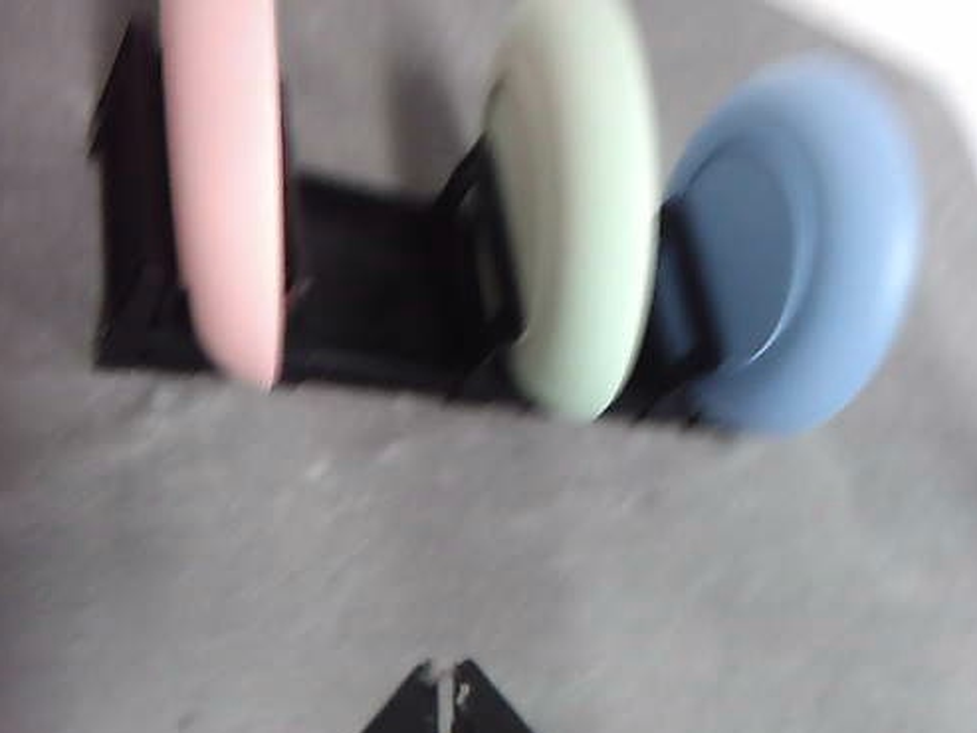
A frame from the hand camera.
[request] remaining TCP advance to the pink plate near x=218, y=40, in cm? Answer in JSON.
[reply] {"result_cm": 17.1}
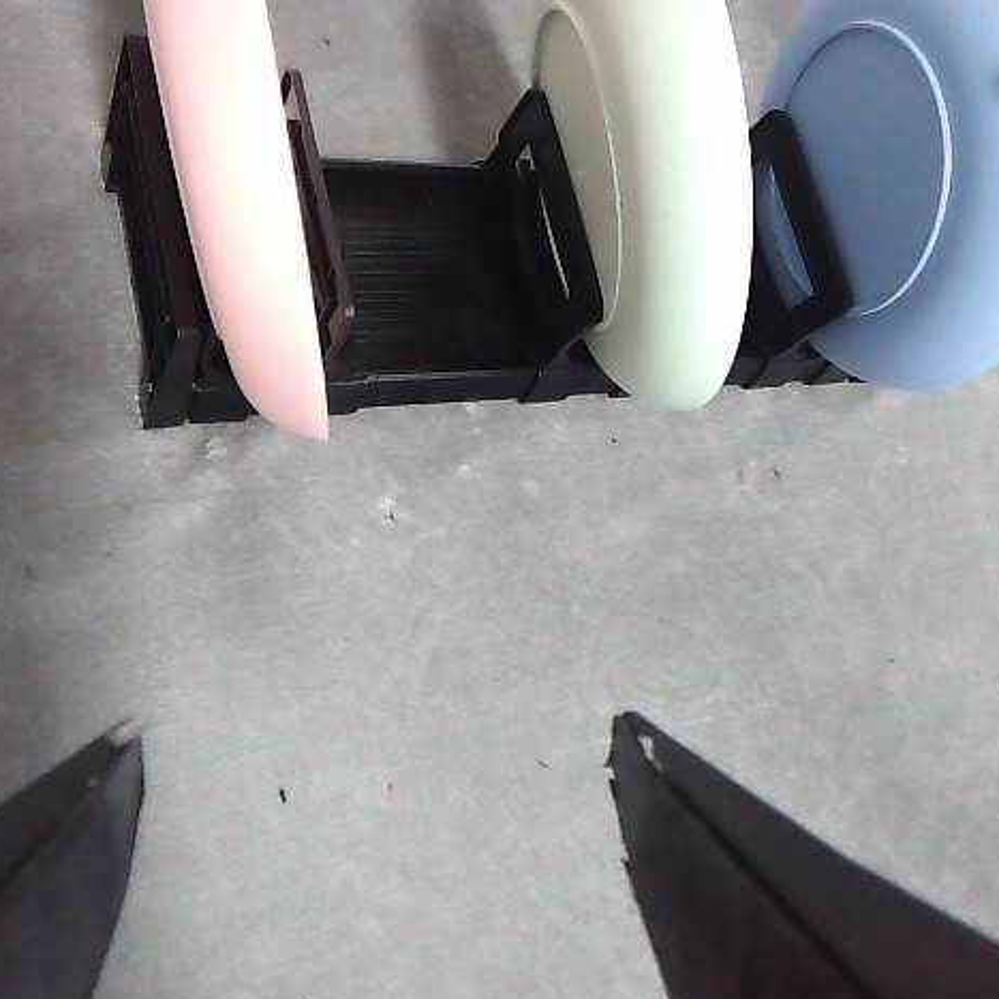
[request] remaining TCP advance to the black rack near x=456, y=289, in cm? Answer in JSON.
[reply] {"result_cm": 35.3}
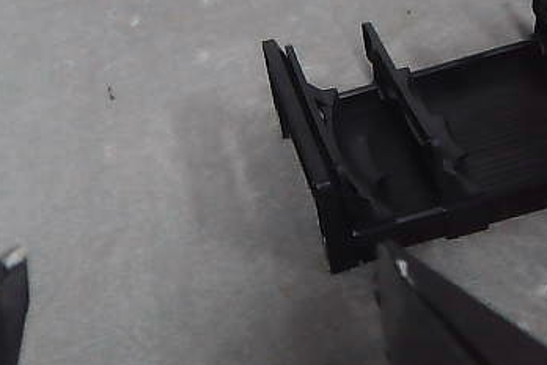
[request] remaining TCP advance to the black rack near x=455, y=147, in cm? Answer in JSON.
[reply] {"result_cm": 28.6}
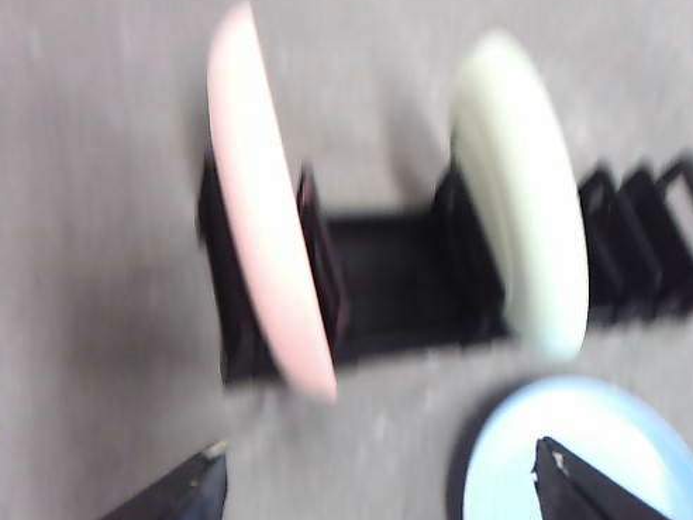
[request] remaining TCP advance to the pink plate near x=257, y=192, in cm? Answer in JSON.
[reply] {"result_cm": 15.8}
